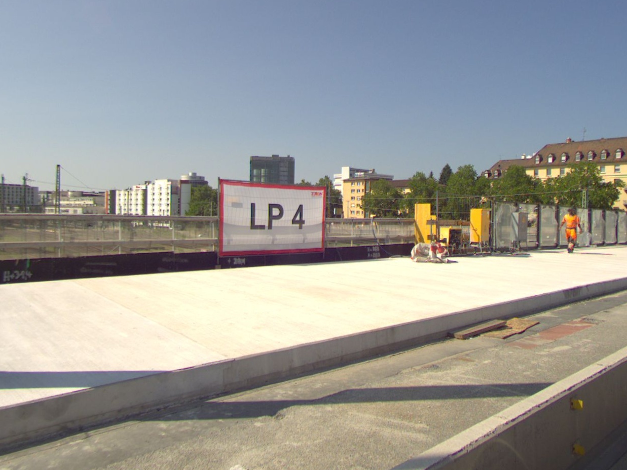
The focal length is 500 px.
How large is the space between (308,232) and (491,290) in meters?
5.56

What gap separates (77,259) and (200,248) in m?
2.72

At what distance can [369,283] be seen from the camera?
9360 millimetres

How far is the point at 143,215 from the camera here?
34.3 feet

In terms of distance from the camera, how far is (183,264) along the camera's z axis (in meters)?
11.1

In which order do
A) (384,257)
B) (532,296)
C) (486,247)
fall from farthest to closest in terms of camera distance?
(486,247) > (384,257) > (532,296)

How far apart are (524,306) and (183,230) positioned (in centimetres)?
697

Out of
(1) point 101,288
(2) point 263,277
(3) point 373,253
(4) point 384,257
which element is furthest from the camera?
(3) point 373,253

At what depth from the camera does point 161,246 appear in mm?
10749

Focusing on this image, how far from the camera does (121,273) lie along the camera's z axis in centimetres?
1016

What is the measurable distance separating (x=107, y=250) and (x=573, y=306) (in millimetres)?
8903

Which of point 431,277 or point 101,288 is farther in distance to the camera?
point 431,277

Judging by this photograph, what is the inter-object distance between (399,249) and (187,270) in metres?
8.13

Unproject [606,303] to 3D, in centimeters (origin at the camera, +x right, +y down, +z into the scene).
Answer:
(542, 121, 963)

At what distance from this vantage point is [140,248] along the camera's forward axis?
34.2 feet

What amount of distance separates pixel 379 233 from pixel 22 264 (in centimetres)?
992

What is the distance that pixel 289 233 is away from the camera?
13.0 m

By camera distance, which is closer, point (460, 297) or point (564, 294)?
point (460, 297)

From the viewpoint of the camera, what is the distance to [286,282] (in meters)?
9.19

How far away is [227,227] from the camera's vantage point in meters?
11.8

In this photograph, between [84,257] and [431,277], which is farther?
[431,277]

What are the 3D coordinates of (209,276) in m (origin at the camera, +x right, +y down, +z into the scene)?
(-2.00, 0.77, 9.58)

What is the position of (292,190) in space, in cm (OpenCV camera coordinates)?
(-54, -113, 1306)
